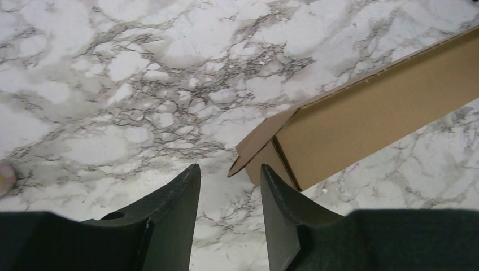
How should I move, left or right, to get my gripper in line with the box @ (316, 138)?
right
Approach-axis distance from fingertips to the box, please. I need it in centimetres. Number only.
4
